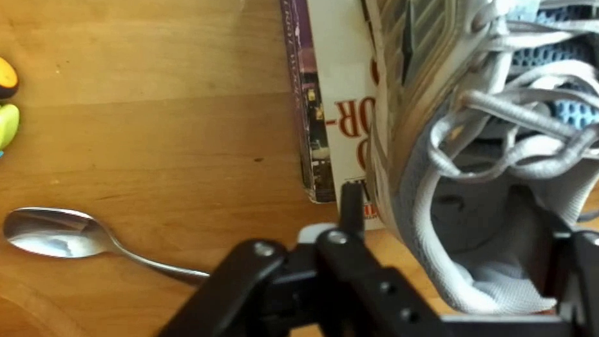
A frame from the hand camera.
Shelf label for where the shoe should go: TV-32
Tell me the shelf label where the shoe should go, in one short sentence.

The shoe should go to the shelf labeled TV-32.

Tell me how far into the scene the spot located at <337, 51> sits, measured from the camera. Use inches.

9.9 inches

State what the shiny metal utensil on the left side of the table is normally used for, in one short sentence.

It is normally used for eating or stirring food.

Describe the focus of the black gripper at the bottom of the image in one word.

Blurry

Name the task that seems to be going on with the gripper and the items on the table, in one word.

Manipulation

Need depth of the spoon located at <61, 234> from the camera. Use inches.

13.2 inches

